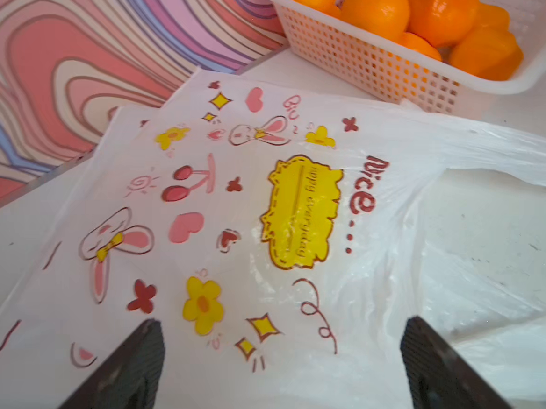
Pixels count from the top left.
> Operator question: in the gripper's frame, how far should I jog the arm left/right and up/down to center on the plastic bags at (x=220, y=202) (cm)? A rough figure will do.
Left by 6 centimeters, then down by 7 centimeters
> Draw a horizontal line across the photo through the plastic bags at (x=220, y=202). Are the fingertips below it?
Yes
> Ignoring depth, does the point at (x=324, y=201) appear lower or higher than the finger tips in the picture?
Higher
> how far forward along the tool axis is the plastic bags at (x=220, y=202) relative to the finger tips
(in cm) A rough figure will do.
18 centimeters
